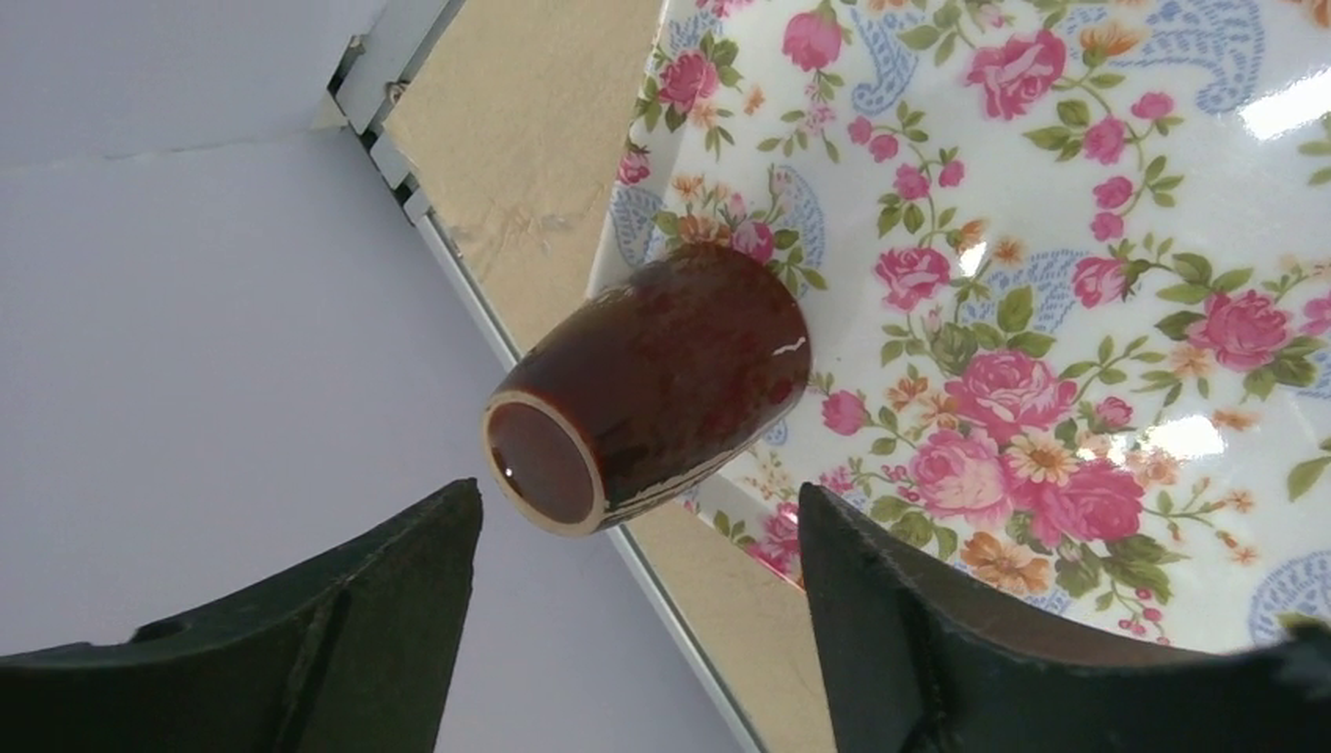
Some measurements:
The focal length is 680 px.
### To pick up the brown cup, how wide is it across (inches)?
2.2 inches

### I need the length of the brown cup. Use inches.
3.9 inches

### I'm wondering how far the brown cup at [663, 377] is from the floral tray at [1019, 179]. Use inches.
3.8 inches

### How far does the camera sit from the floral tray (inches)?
6.3 inches

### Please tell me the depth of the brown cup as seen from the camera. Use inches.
6.7 inches

